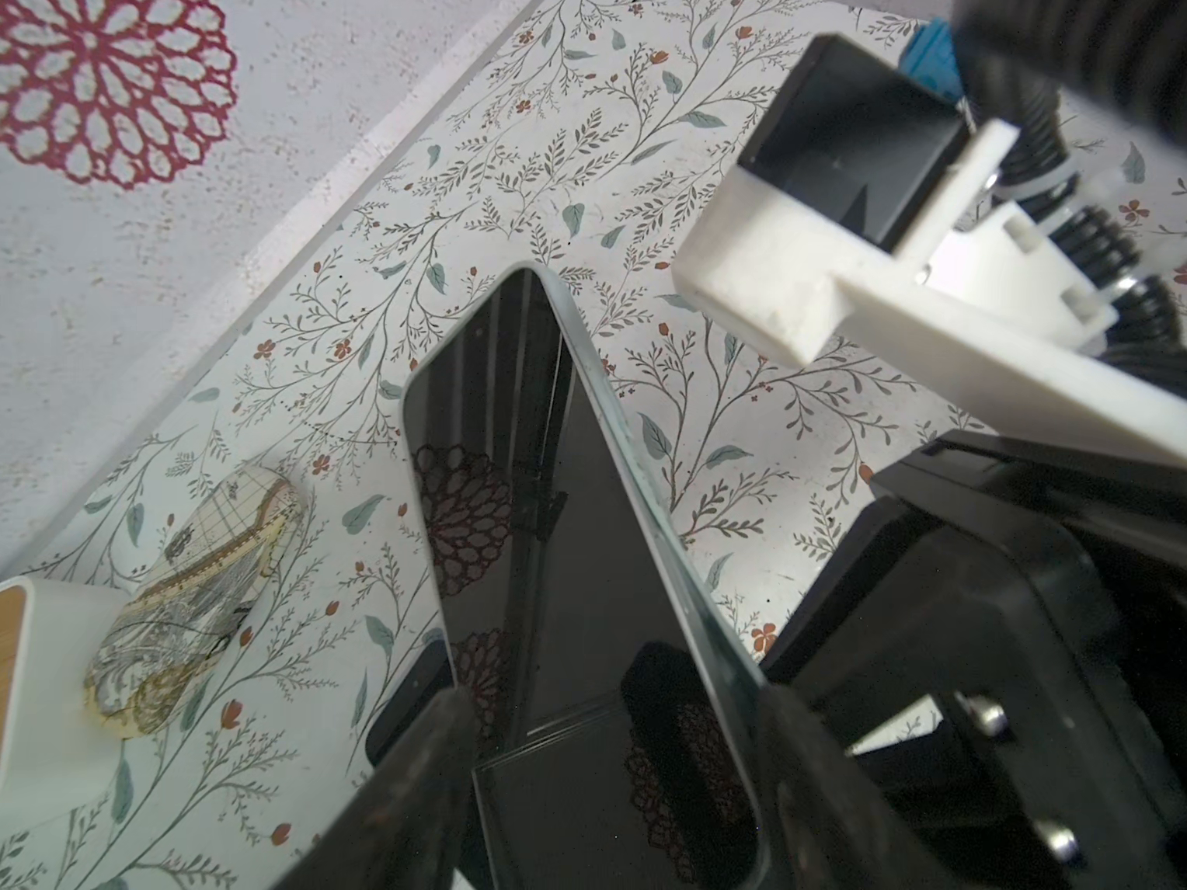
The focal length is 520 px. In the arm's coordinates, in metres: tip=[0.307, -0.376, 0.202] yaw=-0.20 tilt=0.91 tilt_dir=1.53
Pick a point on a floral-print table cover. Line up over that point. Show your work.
Floral-print table cover: pixel (568, 166)
Going straight down, the gripper lands at: (702, 688)
Gap right in the image ≈ -0.086 m
Gap up in the image ≈ 0.362 m
Image right, in the arm's axes = (cos(yaw), sin(yaw)) = (cos(-0.20), sin(-0.20)) = (0.980, -0.199)
Image up, in the arm's axes = (-sin(yaw), cos(yaw)) = (0.199, 0.980)
Move = gap right * image right + gap up * image up = -0.086 * (0.980, -0.199) + 0.362 * (0.199, 0.980) = (-0.012, 0.372) m
Goal = tip + move = (0.307, -0.376) + (-0.012, 0.372) = (0.295, -0.004) m
Length of the move = sqrt((-0.012)^2 + 0.372^2) = 0.372 m
Lined up before the move (within 0.02 m)? 0.372 >= 0.02, so no
